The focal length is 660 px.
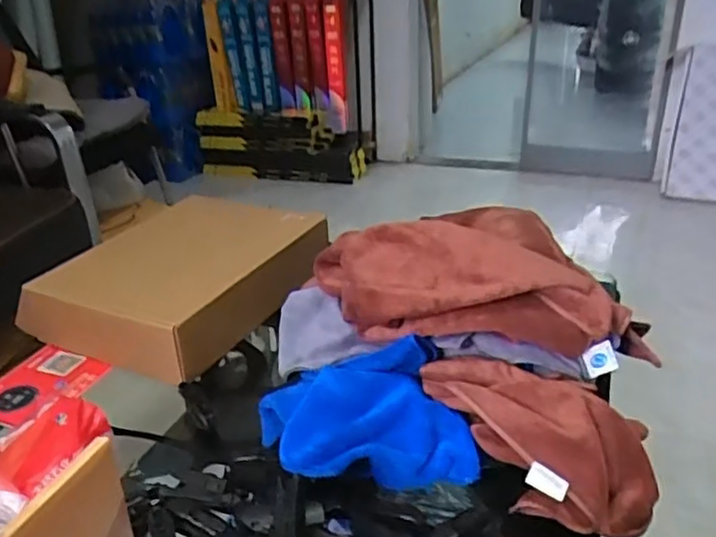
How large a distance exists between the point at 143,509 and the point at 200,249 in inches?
23.71

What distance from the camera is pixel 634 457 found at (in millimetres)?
598

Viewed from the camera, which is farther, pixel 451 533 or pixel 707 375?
pixel 707 375

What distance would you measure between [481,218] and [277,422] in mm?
340

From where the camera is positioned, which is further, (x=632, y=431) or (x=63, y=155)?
(x=63, y=155)

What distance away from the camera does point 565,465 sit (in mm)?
555

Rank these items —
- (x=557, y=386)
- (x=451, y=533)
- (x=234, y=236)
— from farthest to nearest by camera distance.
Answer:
(x=234, y=236) > (x=557, y=386) > (x=451, y=533)

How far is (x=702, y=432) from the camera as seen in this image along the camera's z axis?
1431mm

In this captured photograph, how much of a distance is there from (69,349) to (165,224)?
298 millimetres

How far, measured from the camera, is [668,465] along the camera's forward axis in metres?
1.321

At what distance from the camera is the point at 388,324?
0.604 meters

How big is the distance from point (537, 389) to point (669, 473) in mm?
882

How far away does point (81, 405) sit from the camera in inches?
25.30

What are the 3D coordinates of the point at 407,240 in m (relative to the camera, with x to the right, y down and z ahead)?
(0.047, -0.027, 0.643)

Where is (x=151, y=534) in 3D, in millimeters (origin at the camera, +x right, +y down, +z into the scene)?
(-174, 224, 537)

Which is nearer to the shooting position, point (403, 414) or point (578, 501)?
point (578, 501)

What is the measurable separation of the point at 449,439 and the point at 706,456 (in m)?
1.032

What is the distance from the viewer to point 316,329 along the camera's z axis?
732mm

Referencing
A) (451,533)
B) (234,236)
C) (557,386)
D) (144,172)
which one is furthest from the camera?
(144,172)

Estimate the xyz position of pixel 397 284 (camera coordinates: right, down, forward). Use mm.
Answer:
(37, 16, 617)

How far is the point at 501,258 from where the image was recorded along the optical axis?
2.019 ft

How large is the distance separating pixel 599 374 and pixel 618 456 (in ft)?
0.348

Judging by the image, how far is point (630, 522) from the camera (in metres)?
0.589
